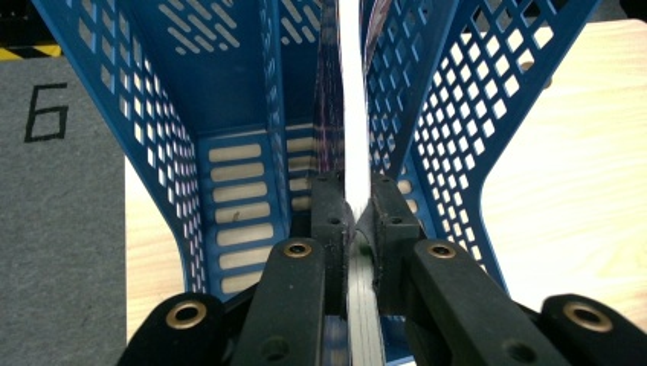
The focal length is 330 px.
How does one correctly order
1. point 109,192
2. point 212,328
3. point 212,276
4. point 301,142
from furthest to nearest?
point 109,192, point 301,142, point 212,276, point 212,328

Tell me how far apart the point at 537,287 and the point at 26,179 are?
4.127 ft

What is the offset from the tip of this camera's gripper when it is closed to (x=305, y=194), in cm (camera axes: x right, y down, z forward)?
(-2.9, 0.5, 26.1)

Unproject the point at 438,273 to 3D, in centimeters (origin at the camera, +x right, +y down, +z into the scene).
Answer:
(2.3, 1.8, 6.6)

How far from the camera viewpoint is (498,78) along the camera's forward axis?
246mm

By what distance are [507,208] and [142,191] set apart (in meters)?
0.42

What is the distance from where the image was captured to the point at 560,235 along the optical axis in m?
0.39

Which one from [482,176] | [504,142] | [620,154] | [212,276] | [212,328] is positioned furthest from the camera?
[620,154]

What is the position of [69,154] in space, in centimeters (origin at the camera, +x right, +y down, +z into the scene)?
(-76.9, -8.6, 99.5)

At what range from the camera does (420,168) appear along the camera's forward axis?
1.265 ft

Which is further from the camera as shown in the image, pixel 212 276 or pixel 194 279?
pixel 212 276

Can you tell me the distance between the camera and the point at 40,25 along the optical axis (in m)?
1.10

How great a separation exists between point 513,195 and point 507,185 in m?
0.01

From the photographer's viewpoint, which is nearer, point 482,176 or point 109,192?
point 482,176

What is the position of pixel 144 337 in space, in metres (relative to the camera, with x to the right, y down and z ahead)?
(-0.029, 0.025, 0.054)

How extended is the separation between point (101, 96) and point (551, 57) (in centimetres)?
24.8

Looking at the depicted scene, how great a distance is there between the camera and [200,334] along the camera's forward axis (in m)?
0.05

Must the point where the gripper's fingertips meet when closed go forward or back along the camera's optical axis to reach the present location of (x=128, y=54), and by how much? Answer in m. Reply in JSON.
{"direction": "forward", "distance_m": 0.083}

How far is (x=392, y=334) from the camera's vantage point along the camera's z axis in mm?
305

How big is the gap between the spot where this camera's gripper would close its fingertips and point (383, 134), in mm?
159

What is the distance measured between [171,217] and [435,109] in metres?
0.26

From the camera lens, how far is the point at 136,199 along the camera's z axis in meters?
0.35

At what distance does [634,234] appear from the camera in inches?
15.75

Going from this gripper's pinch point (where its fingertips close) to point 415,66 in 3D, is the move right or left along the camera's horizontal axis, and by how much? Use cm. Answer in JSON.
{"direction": "right", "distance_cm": 4.6}

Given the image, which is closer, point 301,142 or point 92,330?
point 301,142

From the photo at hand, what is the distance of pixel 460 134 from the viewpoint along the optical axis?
0.989ft

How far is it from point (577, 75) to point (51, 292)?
1239mm
